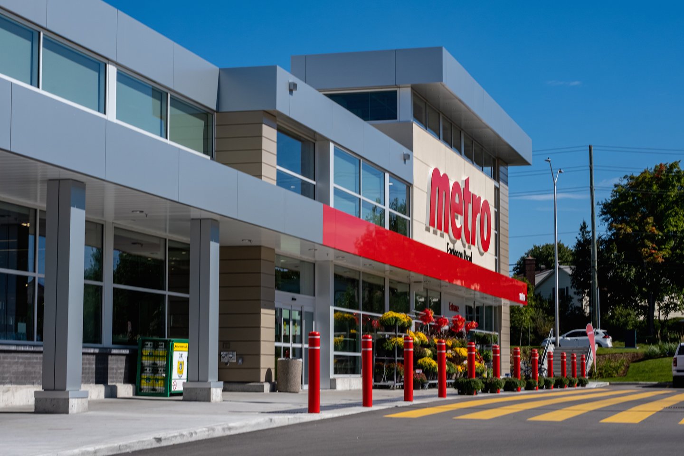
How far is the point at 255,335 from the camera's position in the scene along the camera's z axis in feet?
75.7

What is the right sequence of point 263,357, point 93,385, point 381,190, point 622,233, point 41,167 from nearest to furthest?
point 41,167 < point 93,385 < point 263,357 < point 381,190 < point 622,233

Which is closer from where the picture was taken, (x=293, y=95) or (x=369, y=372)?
(x=369, y=372)

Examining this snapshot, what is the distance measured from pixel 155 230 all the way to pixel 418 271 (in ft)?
35.1

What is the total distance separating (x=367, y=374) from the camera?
17.0 meters

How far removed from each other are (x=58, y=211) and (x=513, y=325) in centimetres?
6437

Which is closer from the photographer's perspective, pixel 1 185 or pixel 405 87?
pixel 1 185

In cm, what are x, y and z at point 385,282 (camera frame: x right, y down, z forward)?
(143, 180, 3123)

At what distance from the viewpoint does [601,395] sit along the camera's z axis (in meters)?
23.3

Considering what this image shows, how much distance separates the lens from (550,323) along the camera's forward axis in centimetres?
7931

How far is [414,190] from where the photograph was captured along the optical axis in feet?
106

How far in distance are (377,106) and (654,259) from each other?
48.7m

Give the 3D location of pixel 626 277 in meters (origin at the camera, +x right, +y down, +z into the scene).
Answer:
(23.38, 4.08, 78.12)

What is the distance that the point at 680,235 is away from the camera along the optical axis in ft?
250

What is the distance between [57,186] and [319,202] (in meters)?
10.2

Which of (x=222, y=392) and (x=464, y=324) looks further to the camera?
(x=464, y=324)

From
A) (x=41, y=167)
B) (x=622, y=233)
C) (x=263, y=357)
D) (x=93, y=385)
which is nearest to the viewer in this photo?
(x=41, y=167)

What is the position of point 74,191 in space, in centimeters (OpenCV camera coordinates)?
(-437, -60, 1552)

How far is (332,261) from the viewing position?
26.8 m

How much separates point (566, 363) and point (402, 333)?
19.4 m

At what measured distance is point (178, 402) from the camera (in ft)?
59.7

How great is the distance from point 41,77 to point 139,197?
2.76 m

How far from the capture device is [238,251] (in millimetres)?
23359
